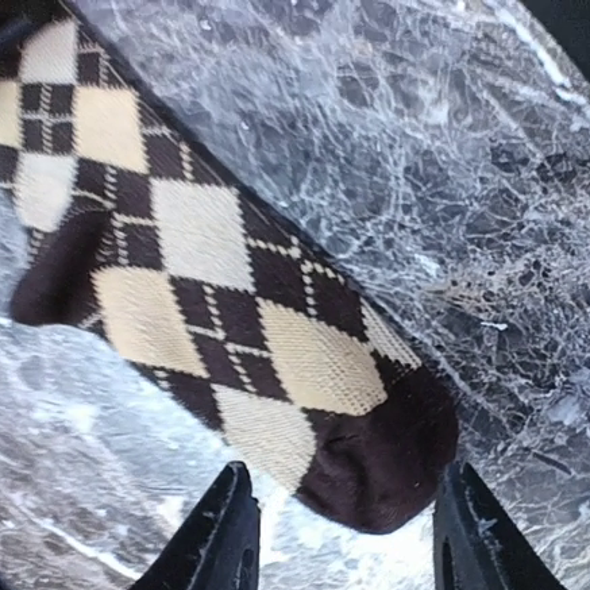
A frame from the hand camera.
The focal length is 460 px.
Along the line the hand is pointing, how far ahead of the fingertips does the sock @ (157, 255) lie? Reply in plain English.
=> The forward offset of the sock @ (157, 255) from the gripper's fingertips along the gripper's axis is 88 mm.
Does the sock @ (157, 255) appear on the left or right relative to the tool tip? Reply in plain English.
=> Relative to the end effector, the sock @ (157, 255) falls on the left.
